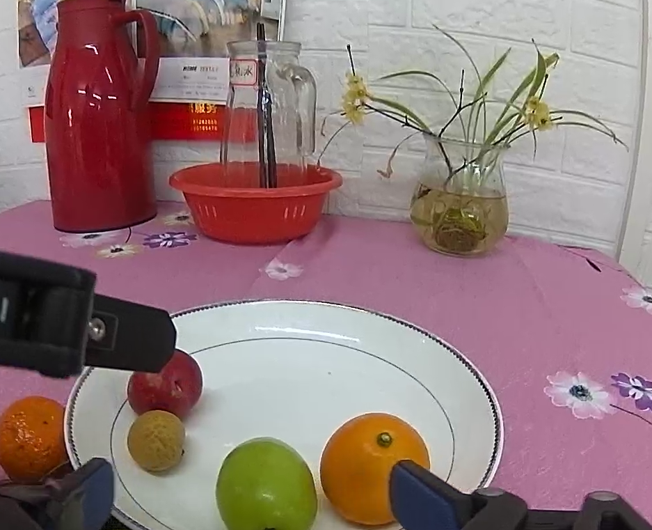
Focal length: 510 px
Q: depth from camera for the point at 341,196
A) 37.6 centimetres
B) 64.7 centimetres
A: B
Q: How far into the scene is the point at 453,1, counting from the camera?
A) 35.0 centimetres
B) 54.3 centimetres
C) 131.2 centimetres
D) 84.4 centimetres
A: B
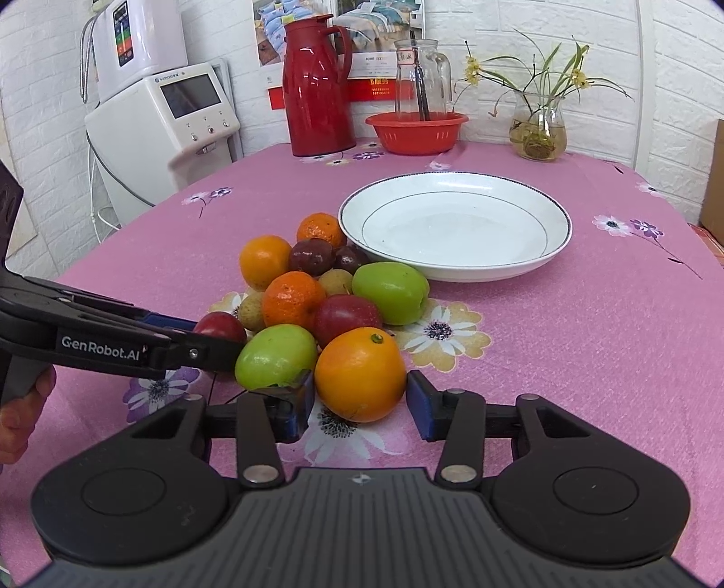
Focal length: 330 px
Q: depth from camera for the point at 315,102
A) 28.7 centimetres
B) 57.2 centimetres
A: B
Q: How far into the scene is the point at 278,265, counting from the camera?
A) 45.2 centimetres
B) 23.2 centimetres
C) 6.1 centimetres
D) 11.9 centimetres
A: B
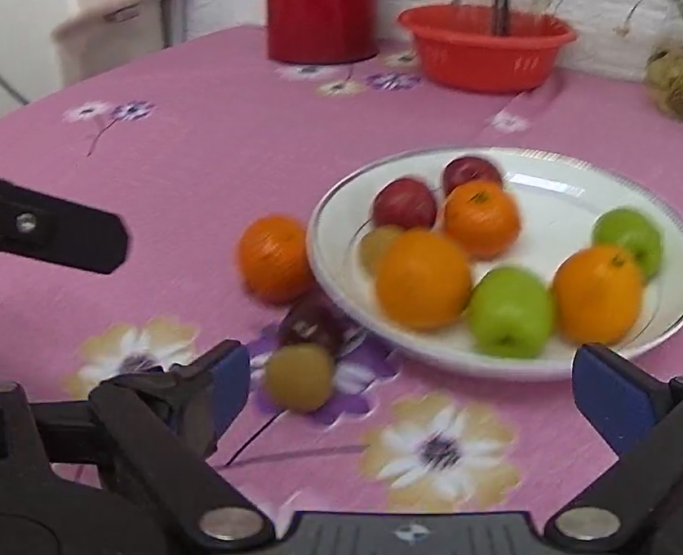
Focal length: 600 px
Q: depth from camera for the point at 432,333
A) 27.4 centimetres
B) 16.1 centimetres
A: A
Q: How far into the scene is the point at 369,388, counting from the camera?
A) 25.9 centimetres
B) 11.9 centimetres
A: A
